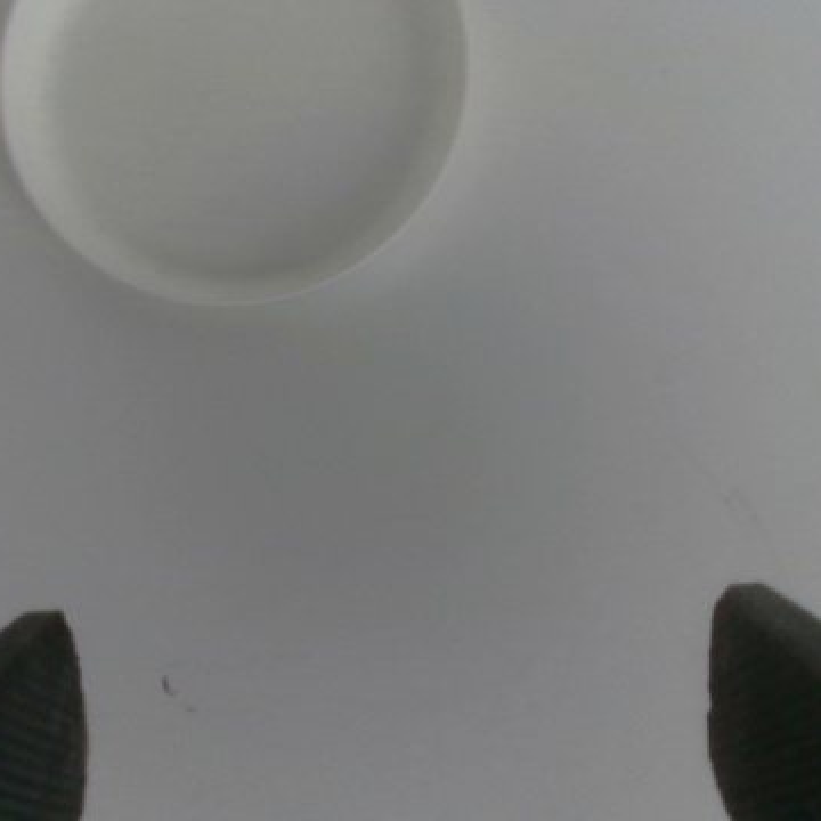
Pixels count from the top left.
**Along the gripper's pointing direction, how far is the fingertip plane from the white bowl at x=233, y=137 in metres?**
Roughly 0.327 metres.

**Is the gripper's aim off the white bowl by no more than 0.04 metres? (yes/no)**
No.

